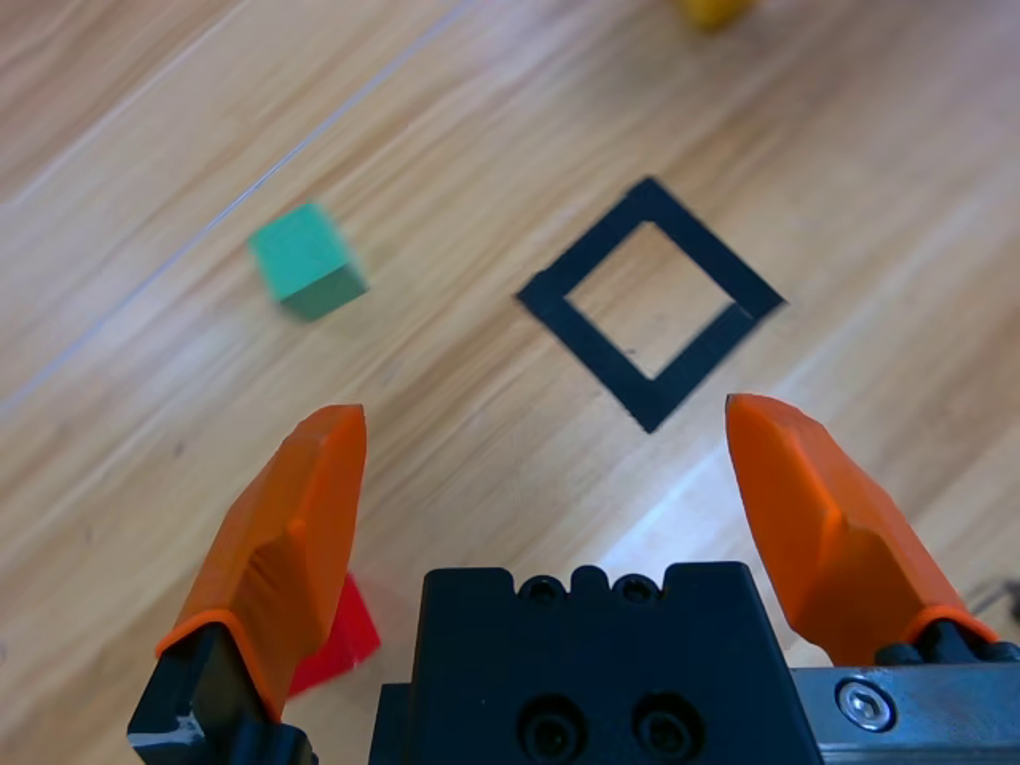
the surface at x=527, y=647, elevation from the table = 25 centimeters
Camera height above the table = 33 centimeters
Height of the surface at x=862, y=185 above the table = 0 centimeters
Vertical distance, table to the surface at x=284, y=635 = 23 centimeters
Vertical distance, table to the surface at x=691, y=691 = 26 centimeters
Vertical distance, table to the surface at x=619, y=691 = 26 centimeters
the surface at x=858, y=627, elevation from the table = 22 centimeters
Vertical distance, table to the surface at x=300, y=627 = 22 centimeters
